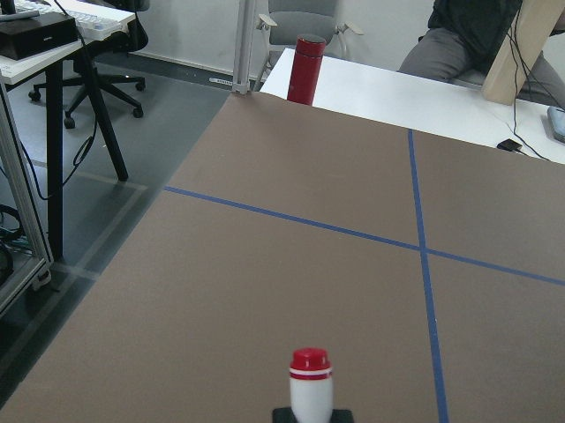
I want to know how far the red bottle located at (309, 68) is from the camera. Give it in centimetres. 91.5cm
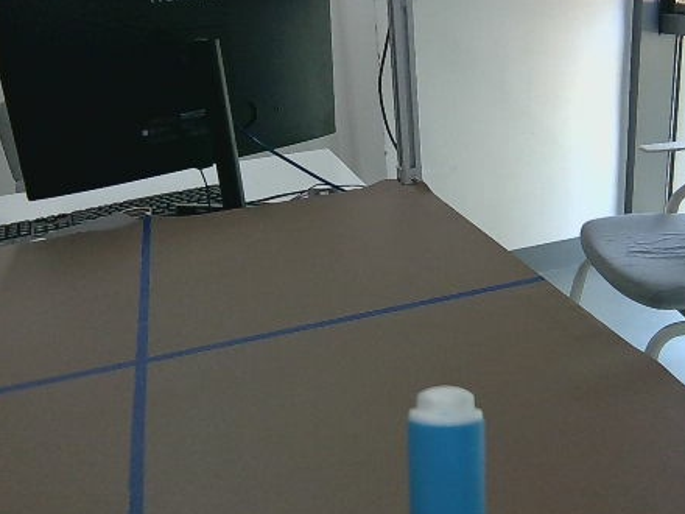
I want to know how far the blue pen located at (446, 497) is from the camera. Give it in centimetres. 13.6cm
